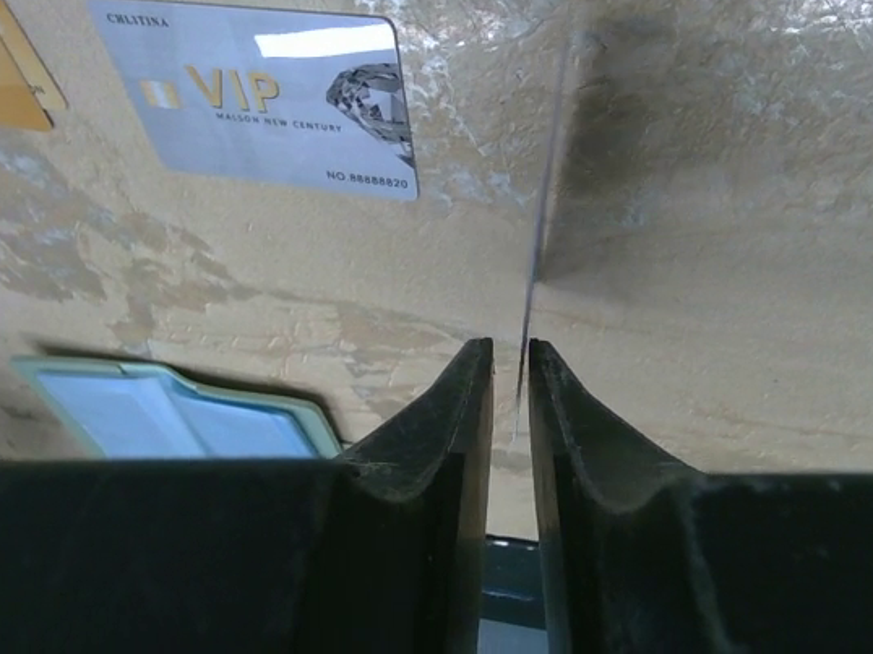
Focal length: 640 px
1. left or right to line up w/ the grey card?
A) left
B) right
A
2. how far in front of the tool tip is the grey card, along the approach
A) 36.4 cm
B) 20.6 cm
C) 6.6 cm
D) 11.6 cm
C
